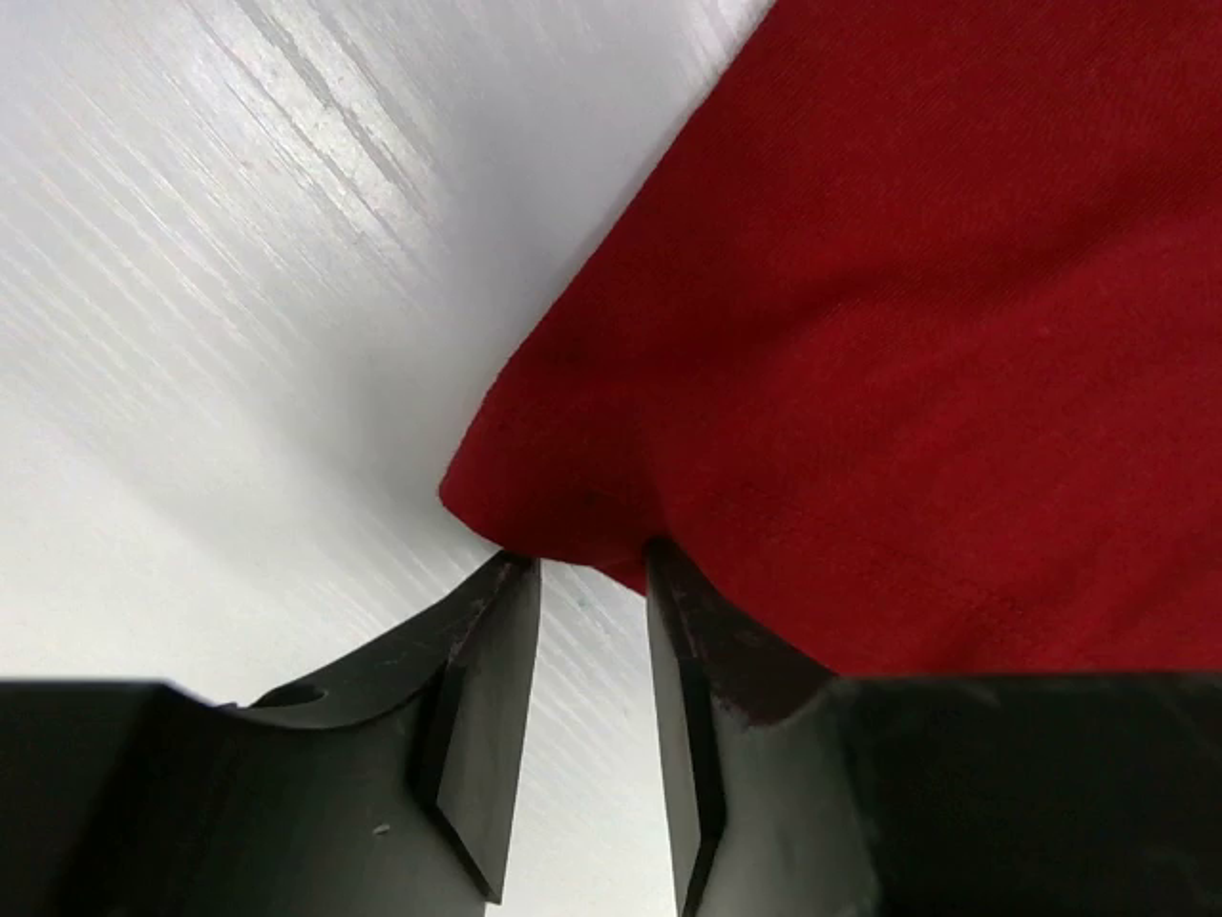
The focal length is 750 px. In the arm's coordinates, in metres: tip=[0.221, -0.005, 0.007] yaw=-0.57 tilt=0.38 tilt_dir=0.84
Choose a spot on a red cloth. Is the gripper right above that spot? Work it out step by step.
Red cloth: at (884, 354)
Spot straight below the gripper: (587, 550)
Gap right in the image ~ 0.053 m
Gap up in the image ~ 0.041 m
Image right, in the arm's axes = (cos(yaw), sin(yaw)) = (cos(-0.57), sin(-0.57)) = (0.842, -0.540)
Image up, in the arm's axes = (-sin(yaw), cos(yaw)) = (0.540, 0.842)
Move = gap right * image right + gap up * image up = 0.053 * (0.842, -0.540) + 0.041 * (0.540, 0.842) = (0.067, 0.006) m
New position = tip + move = (0.221, -0.005) + (0.067, 0.006) = (0.288, 0.001) m
Distance to move = sqrt(0.067**2 + 0.006**2) = 0.067 m
Lined up (within 0.02 m)? 0.067 >= 0.02, so no
